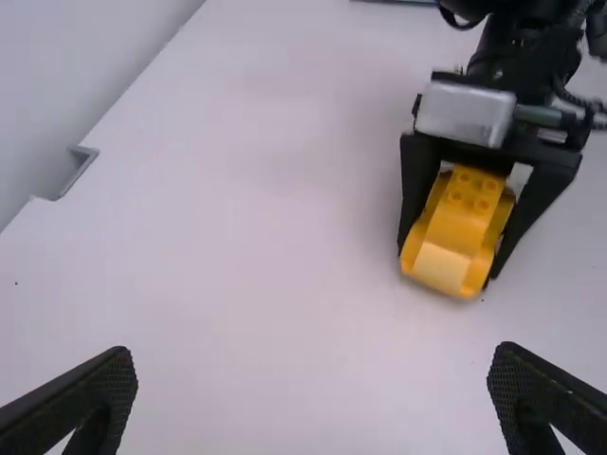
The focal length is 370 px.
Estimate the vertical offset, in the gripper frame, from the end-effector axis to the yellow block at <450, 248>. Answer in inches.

You'd move 1.6 inches down.

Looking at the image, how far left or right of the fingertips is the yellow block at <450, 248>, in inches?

About 3.4 inches right, I think.

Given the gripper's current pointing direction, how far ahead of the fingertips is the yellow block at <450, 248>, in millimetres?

Roughly 133 millimetres ahead of the tips.

